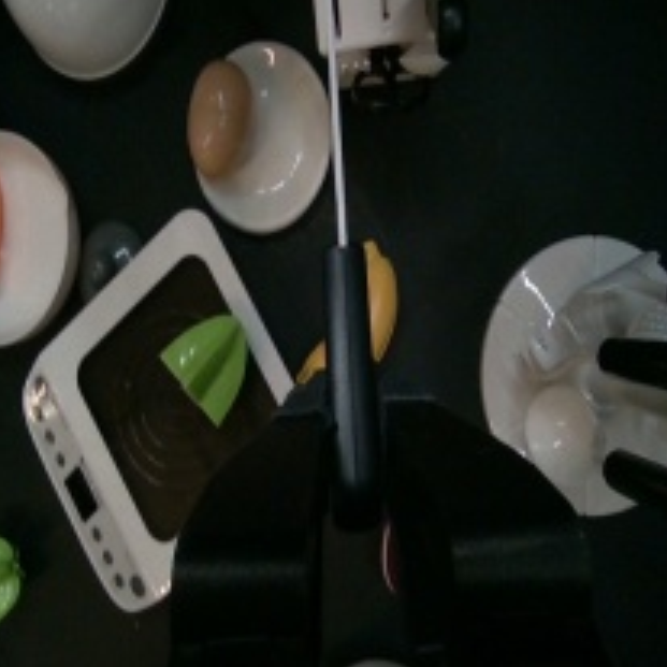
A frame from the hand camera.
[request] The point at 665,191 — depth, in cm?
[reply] 33.5 centimeters
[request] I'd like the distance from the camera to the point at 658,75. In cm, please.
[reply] 33.5 centimeters
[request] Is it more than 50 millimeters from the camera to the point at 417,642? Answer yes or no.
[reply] yes
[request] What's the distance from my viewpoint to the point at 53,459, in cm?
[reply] 35.7 centimeters
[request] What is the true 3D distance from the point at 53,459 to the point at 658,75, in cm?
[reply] 46.1 centimeters
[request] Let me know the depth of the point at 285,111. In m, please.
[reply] 0.352 meters
